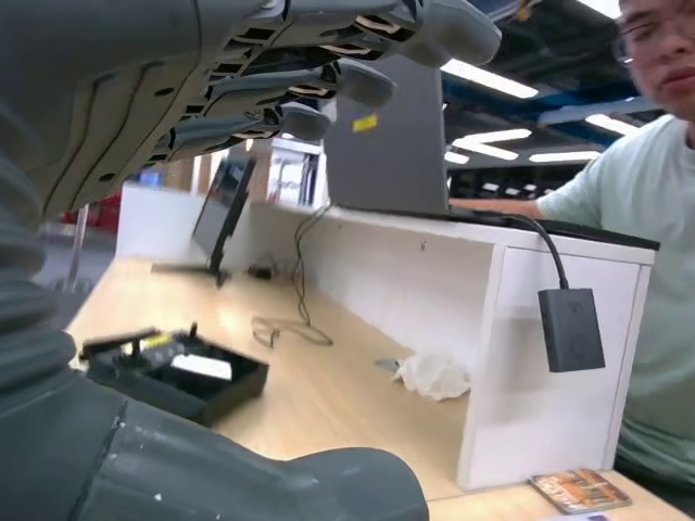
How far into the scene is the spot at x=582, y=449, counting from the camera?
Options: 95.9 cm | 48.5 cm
48.5 cm
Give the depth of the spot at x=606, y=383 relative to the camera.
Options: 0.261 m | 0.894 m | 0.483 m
0.483 m
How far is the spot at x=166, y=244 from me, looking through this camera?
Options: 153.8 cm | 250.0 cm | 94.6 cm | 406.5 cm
153.8 cm
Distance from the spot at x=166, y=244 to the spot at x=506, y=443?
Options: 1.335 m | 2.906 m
1.335 m
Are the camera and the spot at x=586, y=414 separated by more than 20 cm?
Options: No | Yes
Yes
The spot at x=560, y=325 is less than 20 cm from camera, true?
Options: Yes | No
No
